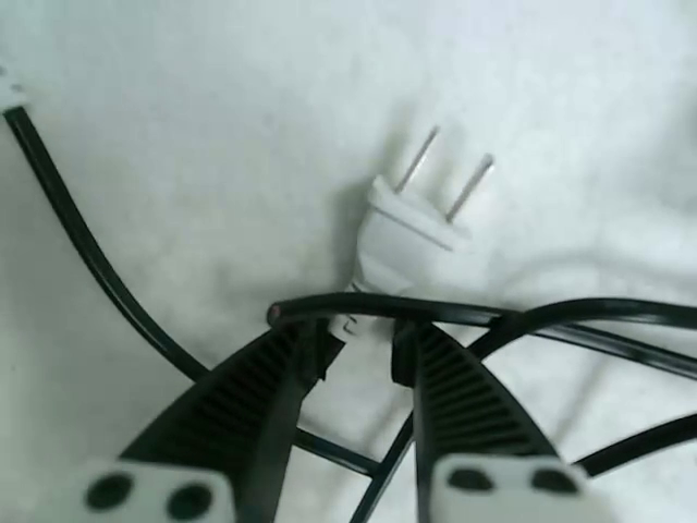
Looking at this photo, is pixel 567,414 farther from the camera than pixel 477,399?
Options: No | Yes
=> Yes
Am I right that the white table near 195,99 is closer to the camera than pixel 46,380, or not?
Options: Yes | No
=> Yes
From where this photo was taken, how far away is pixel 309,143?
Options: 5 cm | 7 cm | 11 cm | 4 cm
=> 11 cm
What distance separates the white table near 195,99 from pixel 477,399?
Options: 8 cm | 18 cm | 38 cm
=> 8 cm
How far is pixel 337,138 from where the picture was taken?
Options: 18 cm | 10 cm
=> 10 cm
